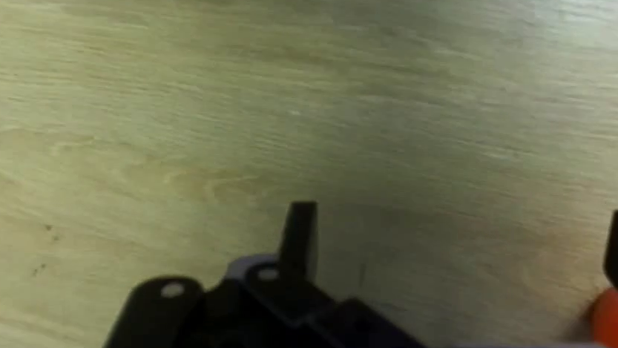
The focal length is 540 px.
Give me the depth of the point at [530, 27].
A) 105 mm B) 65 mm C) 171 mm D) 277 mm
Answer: D) 277 mm
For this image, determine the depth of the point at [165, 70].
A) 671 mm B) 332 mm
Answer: B) 332 mm
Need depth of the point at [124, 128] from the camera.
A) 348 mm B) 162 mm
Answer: A) 348 mm
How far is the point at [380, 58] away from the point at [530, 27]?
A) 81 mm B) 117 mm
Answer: A) 81 mm
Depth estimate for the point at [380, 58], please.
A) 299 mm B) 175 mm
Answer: A) 299 mm
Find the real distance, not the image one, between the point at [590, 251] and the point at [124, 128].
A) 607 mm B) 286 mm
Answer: B) 286 mm
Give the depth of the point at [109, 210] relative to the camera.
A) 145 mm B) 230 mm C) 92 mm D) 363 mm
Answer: D) 363 mm
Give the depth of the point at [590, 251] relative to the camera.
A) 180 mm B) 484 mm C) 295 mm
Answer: C) 295 mm
